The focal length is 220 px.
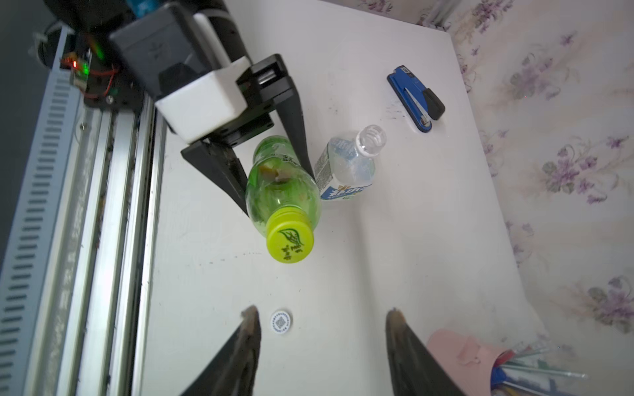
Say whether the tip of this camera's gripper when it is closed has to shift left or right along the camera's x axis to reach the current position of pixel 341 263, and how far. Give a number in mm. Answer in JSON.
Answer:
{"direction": "right", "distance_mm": 38}

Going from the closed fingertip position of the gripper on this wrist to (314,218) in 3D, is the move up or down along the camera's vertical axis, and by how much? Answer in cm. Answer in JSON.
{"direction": "up", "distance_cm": 3.4}

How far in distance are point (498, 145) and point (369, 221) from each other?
1.355 ft

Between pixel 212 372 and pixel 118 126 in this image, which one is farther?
pixel 118 126

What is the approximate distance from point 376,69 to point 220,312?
0.572 metres

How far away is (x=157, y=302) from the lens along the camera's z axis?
301 millimetres

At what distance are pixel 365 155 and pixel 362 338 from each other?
0.944ft

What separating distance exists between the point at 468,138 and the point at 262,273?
580 millimetres

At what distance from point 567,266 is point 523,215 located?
0.117 meters

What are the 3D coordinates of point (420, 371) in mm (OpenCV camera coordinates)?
(29, 47, 64)

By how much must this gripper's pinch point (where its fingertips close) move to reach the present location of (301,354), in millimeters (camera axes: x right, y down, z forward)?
(-27, 170, 237)

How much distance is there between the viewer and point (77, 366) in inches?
10.35

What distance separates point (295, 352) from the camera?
1.085 ft

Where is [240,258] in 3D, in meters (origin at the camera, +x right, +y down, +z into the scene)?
(-0.122, 0.089, 0.344)

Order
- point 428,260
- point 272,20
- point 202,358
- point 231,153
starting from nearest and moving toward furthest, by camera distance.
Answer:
point 231,153
point 202,358
point 428,260
point 272,20

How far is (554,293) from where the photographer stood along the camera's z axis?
0.477 meters

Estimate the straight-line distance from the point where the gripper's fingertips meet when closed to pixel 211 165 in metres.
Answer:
0.143

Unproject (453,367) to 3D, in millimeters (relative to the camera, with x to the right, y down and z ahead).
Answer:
(210, 250, 348)

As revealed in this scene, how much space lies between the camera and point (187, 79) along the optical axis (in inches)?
3.85

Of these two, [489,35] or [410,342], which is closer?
[410,342]

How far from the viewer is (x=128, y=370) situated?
276 millimetres

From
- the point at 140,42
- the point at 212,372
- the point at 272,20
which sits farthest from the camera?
the point at 272,20

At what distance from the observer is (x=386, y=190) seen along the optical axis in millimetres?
455

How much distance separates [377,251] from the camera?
1.356ft

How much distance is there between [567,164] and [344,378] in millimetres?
571

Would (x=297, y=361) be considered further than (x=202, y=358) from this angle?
Yes

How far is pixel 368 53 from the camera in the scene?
548 mm
